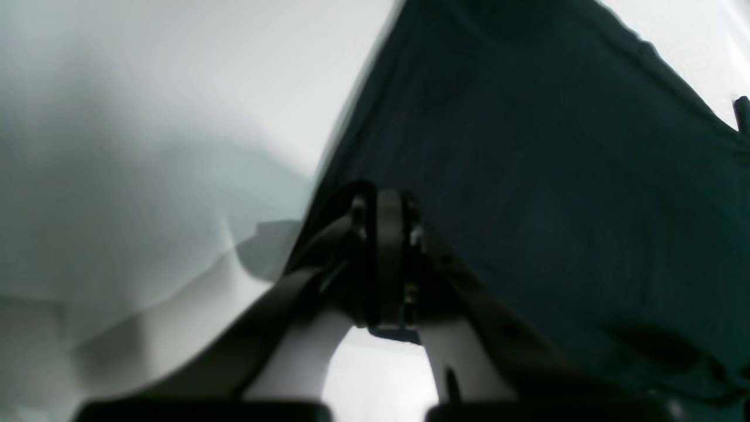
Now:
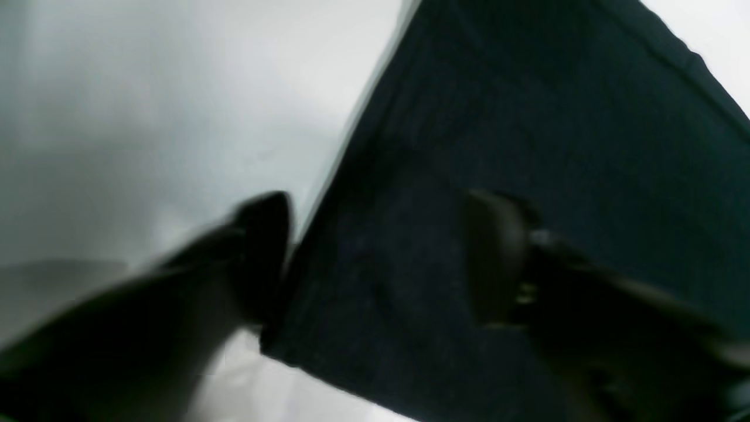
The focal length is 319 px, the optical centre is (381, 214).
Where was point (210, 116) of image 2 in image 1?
[230, 35]
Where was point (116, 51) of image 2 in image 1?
out of view
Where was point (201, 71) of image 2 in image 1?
out of view
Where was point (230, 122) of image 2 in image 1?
[249, 42]
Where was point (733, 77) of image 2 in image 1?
[683, 57]
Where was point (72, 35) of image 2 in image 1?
out of view
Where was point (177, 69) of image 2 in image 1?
out of view
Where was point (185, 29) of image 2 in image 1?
out of view
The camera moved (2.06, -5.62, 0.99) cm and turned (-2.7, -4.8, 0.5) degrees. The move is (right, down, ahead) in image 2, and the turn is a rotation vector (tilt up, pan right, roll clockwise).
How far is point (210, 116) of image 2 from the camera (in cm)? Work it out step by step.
In image 1: (230, 35)
Lens distortion: small
Without the rotation = (230, 35) rotated by (2.7, 4.8, -0.5) degrees = (256, 23)
Parallax in y = 23 − 116 = -93 px
Pixels from centre = 23 − 214 = -191 px
Depth = (focal length × move down − pixels from centre × move ahead) / parallax = (319 × (-5.62) − (-191) × 0.99) / (-93) = (-1792.78 − (-189.09)) / (-93) = -1603.69 / (-93) = 17.2 cm
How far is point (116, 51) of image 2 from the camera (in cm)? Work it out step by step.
In image 1: out of view, so can't triangulate
Depth ≈ 16.1 cm
